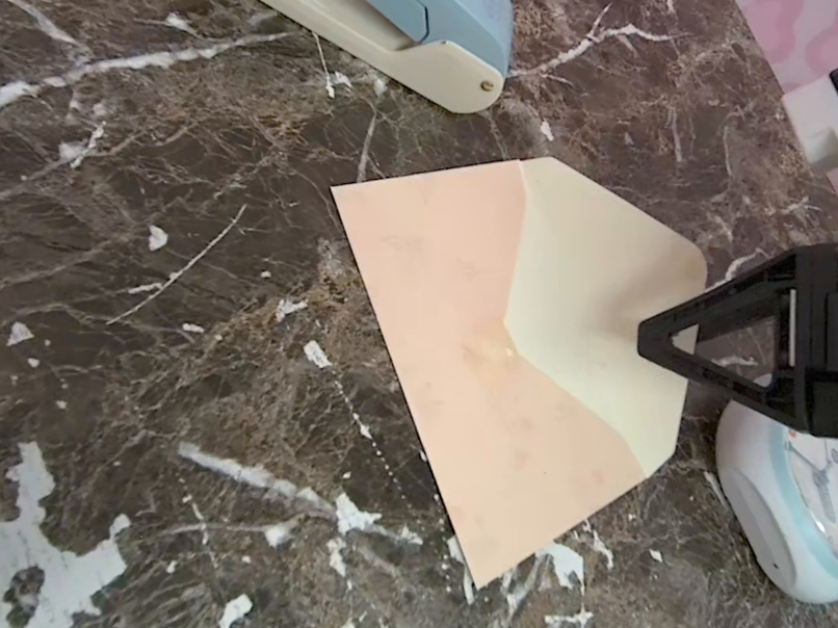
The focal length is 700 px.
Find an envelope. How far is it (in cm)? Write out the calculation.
Position in the image: (465, 355)
Opposite edges: (494, 162), (616, 498)
Span in pixels = sqrt((616 - 494)^2 + (498 - 162)^2) = 357 px
Actual span: about 16.2 cm
Depth = focal length * actual span / span in pixels = 700 * 16.2 / 357 = 31.8 cm
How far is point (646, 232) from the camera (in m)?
0.402
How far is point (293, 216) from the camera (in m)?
0.279
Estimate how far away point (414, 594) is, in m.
0.253
